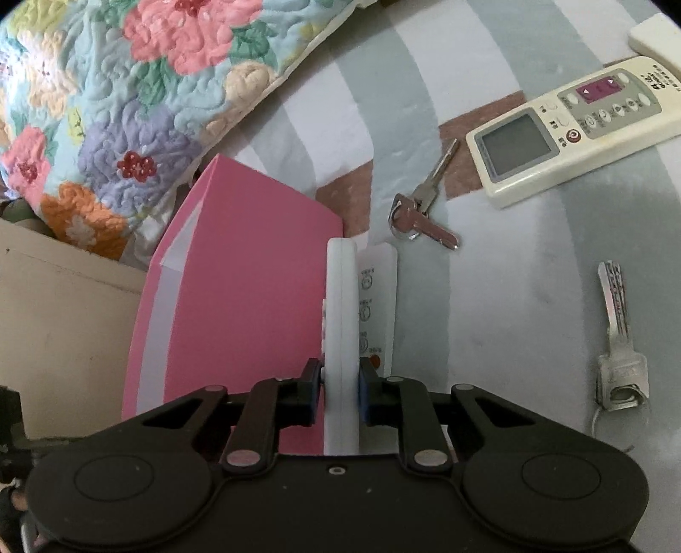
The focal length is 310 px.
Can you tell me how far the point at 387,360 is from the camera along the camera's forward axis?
167mm

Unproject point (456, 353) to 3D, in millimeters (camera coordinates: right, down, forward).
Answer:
(57, 28, 141)

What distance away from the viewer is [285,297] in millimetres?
179

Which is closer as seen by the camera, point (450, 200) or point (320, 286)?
point (450, 200)

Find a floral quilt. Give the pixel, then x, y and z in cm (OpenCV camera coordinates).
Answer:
(127,85), at (-20.0, -20.1, 20.4)

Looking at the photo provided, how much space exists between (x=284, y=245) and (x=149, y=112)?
211mm

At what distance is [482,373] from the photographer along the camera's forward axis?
0.421 ft

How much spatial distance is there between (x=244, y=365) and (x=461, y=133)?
187mm

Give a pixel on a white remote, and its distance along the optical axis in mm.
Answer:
[340,306], 131 mm

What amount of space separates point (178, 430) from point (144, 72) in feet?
1.033

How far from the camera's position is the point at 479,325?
13.6cm

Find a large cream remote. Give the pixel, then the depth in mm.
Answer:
(570, 127), 102 mm

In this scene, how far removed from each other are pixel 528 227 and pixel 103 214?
0.432m

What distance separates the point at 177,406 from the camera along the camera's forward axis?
0.249ft

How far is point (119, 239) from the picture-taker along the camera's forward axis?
0.359m

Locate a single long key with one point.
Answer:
(616,332)

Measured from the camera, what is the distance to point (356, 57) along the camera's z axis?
0.708 ft

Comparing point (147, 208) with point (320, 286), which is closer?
point (320, 286)

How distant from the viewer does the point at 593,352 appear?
9.3 centimetres

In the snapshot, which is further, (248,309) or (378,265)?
(378,265)

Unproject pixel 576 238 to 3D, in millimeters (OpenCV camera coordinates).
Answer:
(105, -25, 108)
